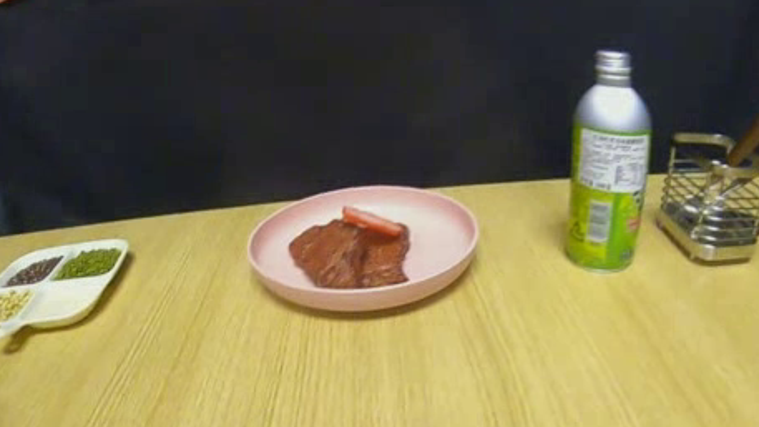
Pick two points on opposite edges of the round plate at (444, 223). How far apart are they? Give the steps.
Actual span ≈ 21.3 cm
Opposite edges: (248, 249), (474, 249)
Span in the image = 474 - 248 = 226 px
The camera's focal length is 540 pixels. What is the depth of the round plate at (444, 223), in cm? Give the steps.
Depth = focal length × actual span / span in the image = 540 × 21.3 / 226 = 50.9 cm
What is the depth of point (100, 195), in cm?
84.7
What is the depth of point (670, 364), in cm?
31.2
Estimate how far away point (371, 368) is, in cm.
36.6
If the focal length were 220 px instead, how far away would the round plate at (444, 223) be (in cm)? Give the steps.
Depth = focal length × actual span / span in the image = 220 × 21.3 / 226 = 20.7 cm
